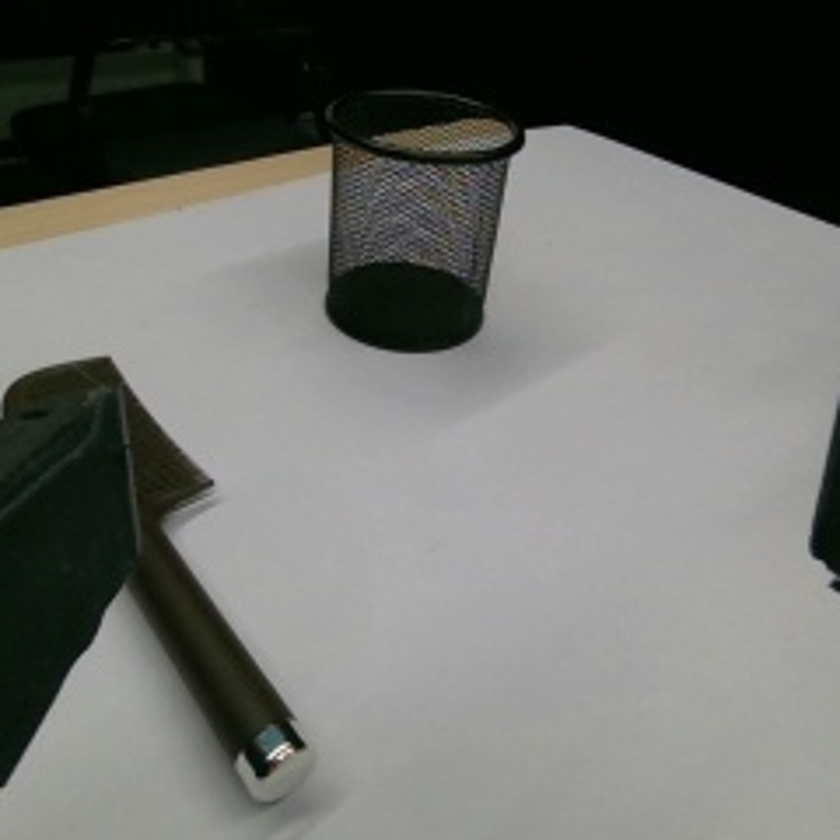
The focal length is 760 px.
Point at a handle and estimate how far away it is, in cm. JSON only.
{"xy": [243, 708], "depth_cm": 19.7}
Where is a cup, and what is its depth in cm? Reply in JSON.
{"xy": [414, 201], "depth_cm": 32.5}
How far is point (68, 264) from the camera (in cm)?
40.3
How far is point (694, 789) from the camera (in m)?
0.213
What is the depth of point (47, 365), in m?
0.333
